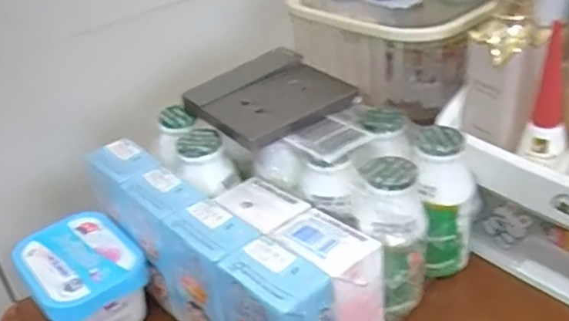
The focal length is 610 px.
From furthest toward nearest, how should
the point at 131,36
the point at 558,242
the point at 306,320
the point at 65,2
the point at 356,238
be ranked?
the point at 131,36 → the point at 65,2 → the point at 558,242 → the point at 356,238 → the point at 306,320

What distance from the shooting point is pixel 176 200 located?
34.7cm

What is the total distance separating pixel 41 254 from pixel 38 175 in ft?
0.798

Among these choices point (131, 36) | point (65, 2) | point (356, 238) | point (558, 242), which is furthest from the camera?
point (131, 36)

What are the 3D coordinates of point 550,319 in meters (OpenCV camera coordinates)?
(0.157, 0.094, 0.359)

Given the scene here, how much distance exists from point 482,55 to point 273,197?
14.9cm

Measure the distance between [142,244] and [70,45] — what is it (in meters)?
0.238

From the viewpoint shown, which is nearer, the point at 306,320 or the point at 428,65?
the point at 306,320

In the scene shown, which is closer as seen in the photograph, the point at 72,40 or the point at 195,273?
the point at 195,273

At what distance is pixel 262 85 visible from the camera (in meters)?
0.420

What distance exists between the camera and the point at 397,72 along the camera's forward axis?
0.576 meters

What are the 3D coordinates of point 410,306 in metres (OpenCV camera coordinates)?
(0.075, 0.087, 0.363)

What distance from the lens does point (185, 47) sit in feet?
1.981

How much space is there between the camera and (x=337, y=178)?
36.8 cm

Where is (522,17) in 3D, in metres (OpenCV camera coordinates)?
(0.137, -0.082, 0.352)

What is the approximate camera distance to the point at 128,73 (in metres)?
0.584

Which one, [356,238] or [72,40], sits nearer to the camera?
[356,238]

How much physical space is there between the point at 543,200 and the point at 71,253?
28.4cm

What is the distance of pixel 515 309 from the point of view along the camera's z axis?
37.0cm

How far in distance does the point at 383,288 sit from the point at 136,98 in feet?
1.188

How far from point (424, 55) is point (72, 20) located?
0.315 metres

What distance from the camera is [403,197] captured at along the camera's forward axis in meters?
0.332

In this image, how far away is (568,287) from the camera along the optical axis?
36.3 centimetres
